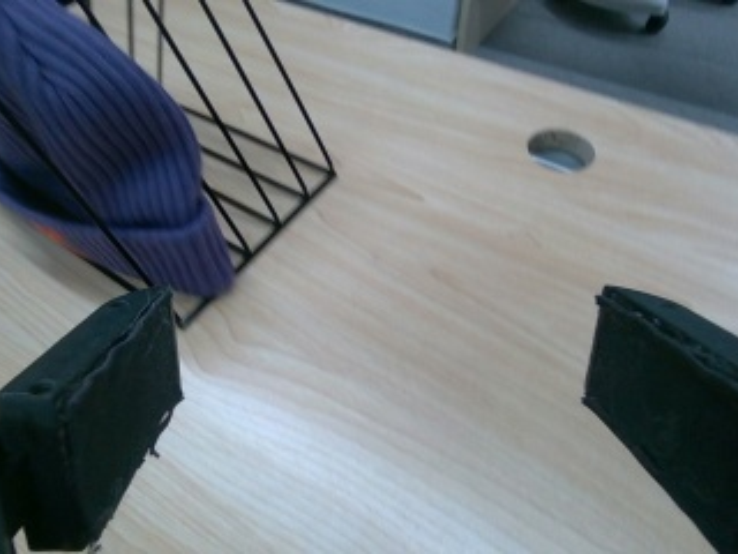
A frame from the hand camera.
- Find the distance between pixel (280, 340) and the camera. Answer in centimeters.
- Around 29.0 cm.
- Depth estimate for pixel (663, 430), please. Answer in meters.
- Around 0.077 m.
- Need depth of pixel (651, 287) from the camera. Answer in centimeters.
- 31.2 cm, roughly.
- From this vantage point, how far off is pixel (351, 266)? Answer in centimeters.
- The depth is 32.2 cm.
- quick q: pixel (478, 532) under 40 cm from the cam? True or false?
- true
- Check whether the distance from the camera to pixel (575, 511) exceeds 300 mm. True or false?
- false
